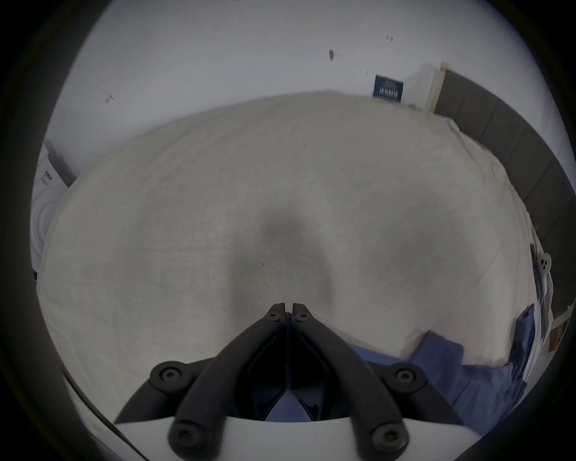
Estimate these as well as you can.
Operator: which of the point at (257, 301) and the point at (365, 129) does the camera see from farther away
Robot: the point at (365, 129)
Operator: Estimate the true distance between the point at (231, 235) and the point at (365, 129).
Robot: 14.0 inches
Operator: Depth check: is the point at (157, 119) in front of the point at (276, 181) from the camera's point of view?
Robot: nope
Operator: How far does the camera sit from the point at (244, 109)?
Robot: 16.3 inches
Operator: Is it the point at (213, 178) or the point at (231, 235) that's closer to the camera?
Robot: the point at (231, 235)
